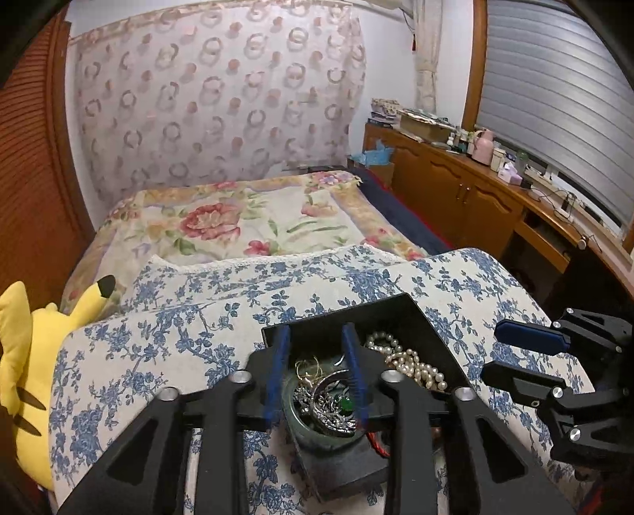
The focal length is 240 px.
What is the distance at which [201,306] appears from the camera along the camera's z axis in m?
0.246

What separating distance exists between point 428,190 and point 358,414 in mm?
1683

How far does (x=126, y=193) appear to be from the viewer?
4.732ft

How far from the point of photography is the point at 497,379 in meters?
0.092

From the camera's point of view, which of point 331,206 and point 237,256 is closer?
point 237,256

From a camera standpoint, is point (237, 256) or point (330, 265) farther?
point (237, 256)

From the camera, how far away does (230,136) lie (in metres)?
1.568

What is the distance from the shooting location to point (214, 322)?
23.3 cm

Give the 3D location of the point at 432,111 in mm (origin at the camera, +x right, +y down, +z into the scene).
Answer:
(967, -1314, 1547)

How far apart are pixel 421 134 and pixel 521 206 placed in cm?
86.4

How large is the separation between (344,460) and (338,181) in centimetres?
124.5

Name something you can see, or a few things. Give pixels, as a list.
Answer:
- green bangle (300,427)

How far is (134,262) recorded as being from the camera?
2.106 ft

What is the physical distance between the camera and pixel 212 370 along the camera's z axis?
19.3 cm

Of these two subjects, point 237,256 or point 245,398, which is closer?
point 245,398

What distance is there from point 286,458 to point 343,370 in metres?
0.086

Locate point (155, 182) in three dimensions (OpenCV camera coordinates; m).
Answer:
(-1.260, -0.686, 1.521)

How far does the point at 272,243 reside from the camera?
0.812 metres
